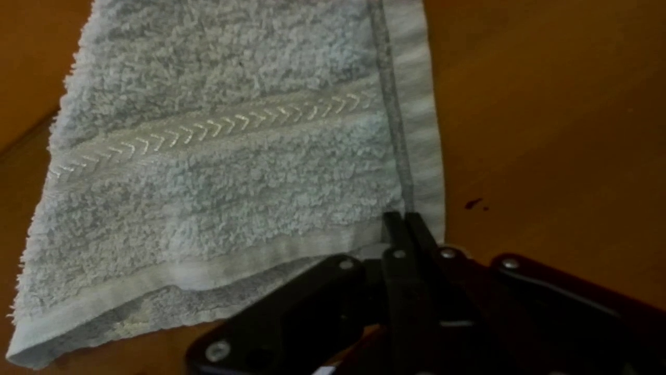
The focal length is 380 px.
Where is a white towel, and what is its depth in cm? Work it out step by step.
Pixel: (224, 172)
Endpoints: (45, 184), (443, 184)
Apparent size = 443 - 45 = 398 px
True size: about 17.0 cm
Distance = focal length * true size / apparent size = 380 * 17.0 / 398 = 16.2 cm
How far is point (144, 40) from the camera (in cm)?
14.4
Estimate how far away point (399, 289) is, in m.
0.10
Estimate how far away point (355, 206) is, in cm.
17.2
